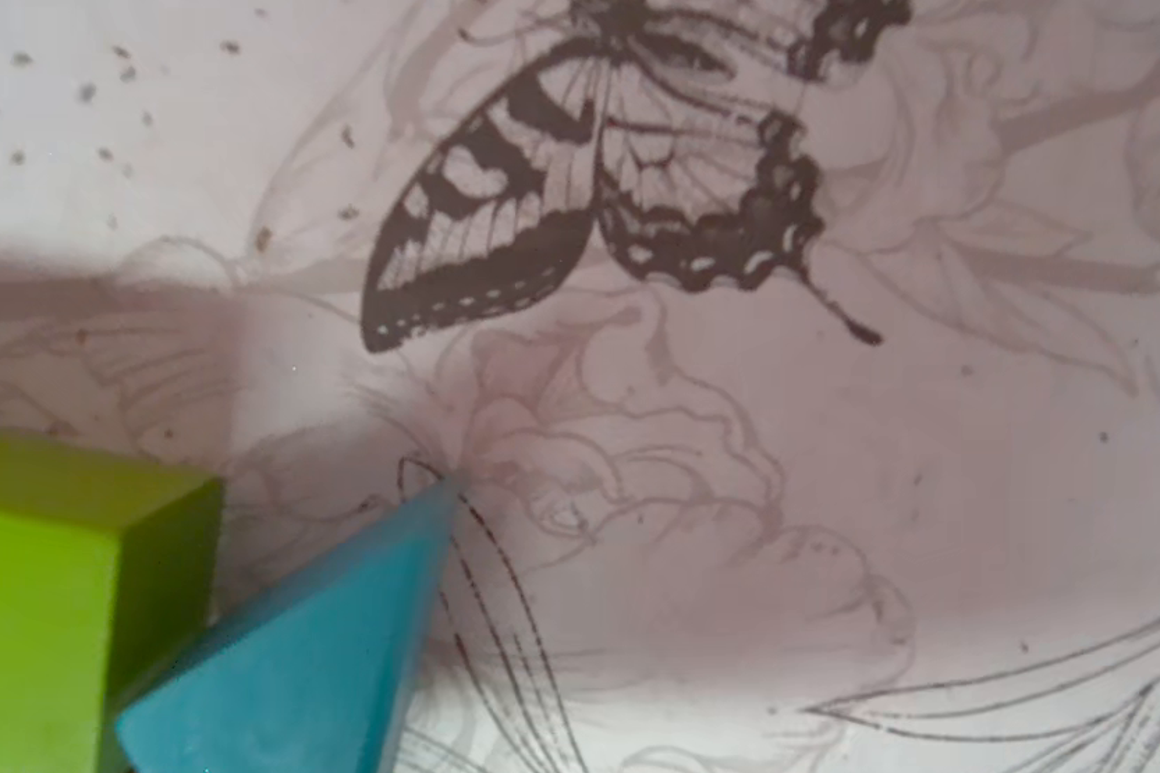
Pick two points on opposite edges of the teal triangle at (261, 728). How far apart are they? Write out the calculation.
Real span: about 2.9 cm
Edges: (136, 697), (390, 761)
Span in pixels = sqrt((390 - 136)^2 + (761 - 697)^2) = 262 px
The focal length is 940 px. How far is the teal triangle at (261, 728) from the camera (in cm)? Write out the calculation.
Depth = focal length * real span / span in pixels = 940 * 2.9 / 262 = 10.4 cm
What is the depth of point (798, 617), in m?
0.127
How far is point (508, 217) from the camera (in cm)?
12.2
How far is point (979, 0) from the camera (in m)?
0.117
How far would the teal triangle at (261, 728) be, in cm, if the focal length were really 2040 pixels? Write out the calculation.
Depth = focal length * real span / span in pixels = 2040 * 2.9 / 262 = 22.6 cm
